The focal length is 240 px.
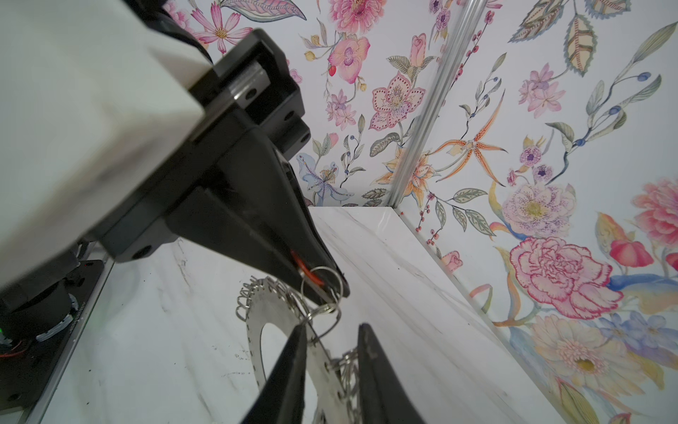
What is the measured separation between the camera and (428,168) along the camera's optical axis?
2.414ft

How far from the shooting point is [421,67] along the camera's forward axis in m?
0.640

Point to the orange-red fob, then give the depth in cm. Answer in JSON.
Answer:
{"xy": [314, 278], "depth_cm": 10.3}

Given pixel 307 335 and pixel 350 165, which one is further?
pixel 350 165

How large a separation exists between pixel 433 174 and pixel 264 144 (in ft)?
2.354

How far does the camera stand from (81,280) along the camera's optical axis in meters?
0.372

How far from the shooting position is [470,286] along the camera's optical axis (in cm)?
60.3

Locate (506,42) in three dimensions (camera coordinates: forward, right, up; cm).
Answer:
(53.7, 40.0, 33.5)

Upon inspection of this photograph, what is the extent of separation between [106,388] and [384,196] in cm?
76.8

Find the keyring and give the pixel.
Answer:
(271, 315)

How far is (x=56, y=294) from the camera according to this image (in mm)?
305

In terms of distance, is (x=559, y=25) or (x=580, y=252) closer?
(x=580, y=252)

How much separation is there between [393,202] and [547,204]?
439 millimetres

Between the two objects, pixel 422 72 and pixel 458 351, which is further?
pixel 422 72

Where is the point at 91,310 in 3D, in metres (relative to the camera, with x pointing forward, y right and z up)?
(0.353, -0.355, -0.154)

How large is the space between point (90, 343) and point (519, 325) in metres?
0.752

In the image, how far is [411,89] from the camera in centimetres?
66.6

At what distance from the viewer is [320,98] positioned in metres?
0.604

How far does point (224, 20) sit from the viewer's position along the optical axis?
465 mm
